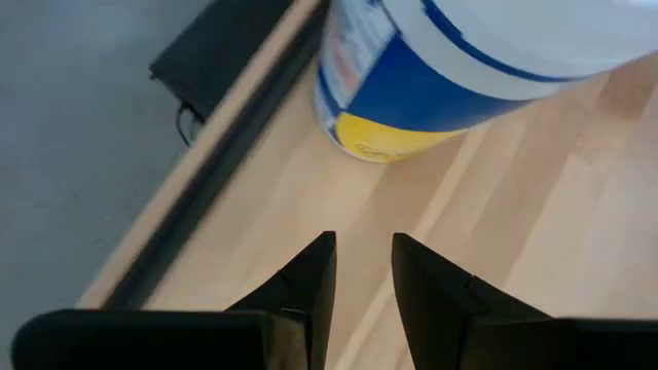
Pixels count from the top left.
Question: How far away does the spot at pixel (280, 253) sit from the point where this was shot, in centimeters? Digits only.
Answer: 25.6

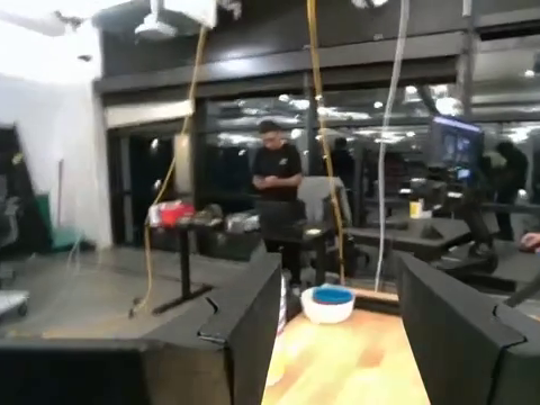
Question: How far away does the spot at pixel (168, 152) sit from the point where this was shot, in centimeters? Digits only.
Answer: 483.2

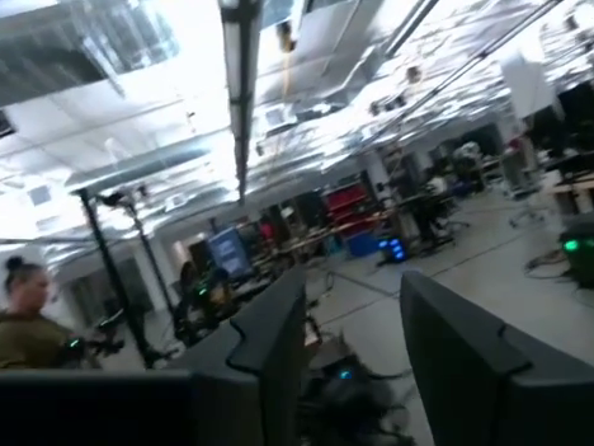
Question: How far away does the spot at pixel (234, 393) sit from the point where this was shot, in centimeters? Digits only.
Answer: 4.7

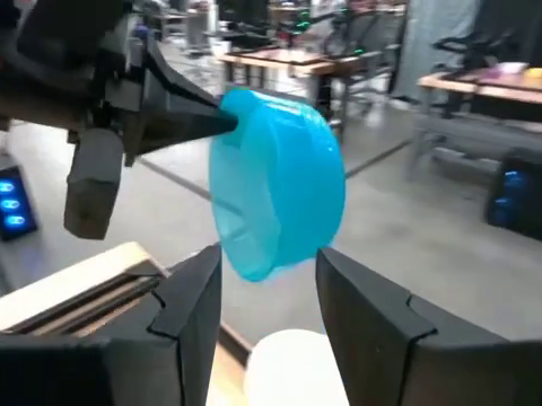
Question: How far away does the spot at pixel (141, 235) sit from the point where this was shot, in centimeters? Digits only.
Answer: 232.8

